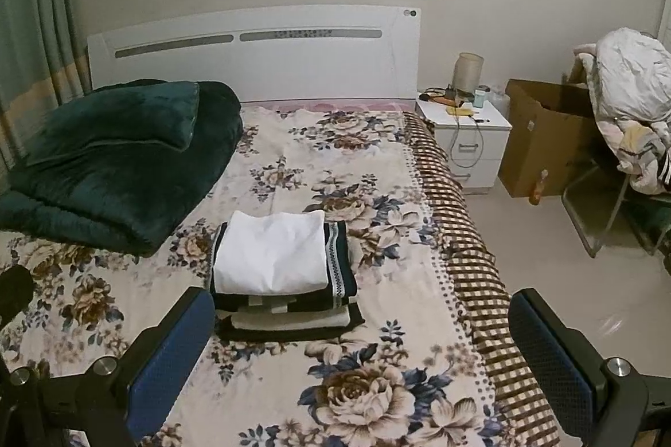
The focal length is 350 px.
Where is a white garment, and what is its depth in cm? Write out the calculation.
Pixel: (269, 255)
Edge pixels: (216, 253), (325, 253)
Size in pixels = 325 - 216 = 109 px
True size ~ 20.7 cm
Distance from the camera = focal length * true size / size in pixels = 350 * 20.7 / 109 = 66.5 cm
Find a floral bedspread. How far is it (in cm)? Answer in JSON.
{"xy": [323, 439], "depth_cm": 52.7}
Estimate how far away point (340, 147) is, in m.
1.32
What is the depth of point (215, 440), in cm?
50.0
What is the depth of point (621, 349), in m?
1.09
